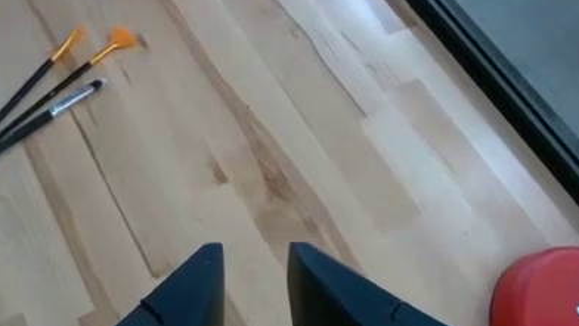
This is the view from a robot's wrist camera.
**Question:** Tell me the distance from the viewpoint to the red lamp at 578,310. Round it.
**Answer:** 15in

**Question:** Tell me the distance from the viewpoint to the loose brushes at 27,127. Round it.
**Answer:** 14in

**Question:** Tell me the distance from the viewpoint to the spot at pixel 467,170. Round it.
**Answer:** 18in

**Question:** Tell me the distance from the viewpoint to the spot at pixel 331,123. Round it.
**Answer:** 17in

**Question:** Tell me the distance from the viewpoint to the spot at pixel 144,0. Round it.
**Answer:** 17in

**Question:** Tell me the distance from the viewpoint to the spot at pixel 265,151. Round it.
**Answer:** 16in

